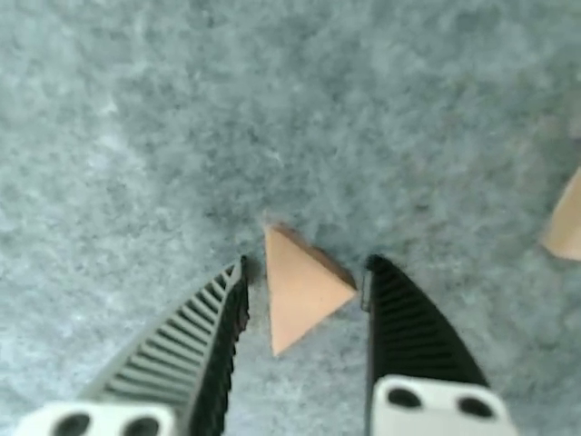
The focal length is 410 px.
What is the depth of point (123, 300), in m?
0.124
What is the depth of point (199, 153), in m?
0.102
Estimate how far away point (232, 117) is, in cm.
9.8
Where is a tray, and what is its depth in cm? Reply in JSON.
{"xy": [566, 218], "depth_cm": 11.1}
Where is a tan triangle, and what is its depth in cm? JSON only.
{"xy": [305, 291], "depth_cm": 11.8}
